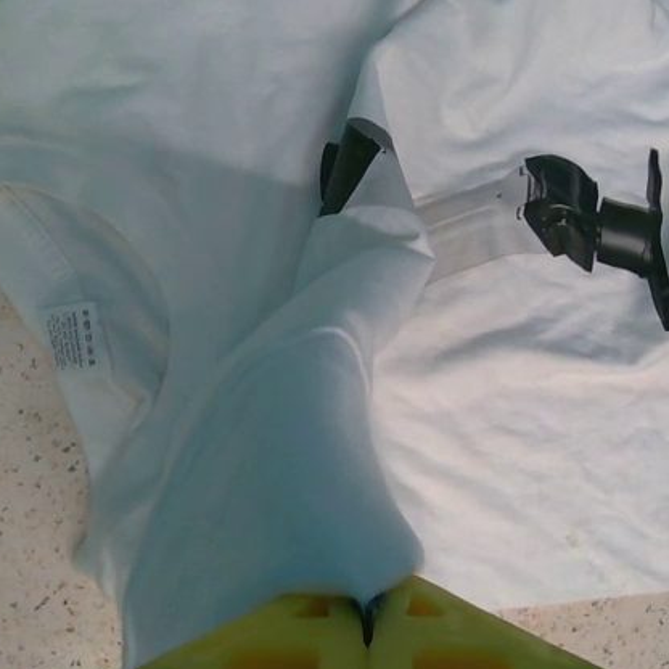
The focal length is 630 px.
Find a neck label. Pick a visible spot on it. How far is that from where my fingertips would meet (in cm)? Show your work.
Where the fingertips would meet: at (368, 611), depth ≈ 9.3 cm
Neck label: at (76, 335), depth ≈ 26.3 cm
Ahead = object depth - fingertip depth = 26.3 - 9.3 = 17.0 cm
Right of the fingertips ≈ -12.1 cm
Down from the fingertips ≈ -5.4 cm
Total distance = sqrt(ahead^2 + right^2 + down^2) = sqrt(17.0^2 + (-12.1)^2 + (-5.4)^2) = 21.6 cm
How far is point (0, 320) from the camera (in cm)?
25.5
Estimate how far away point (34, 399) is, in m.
0.256
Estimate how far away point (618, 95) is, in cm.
36.1
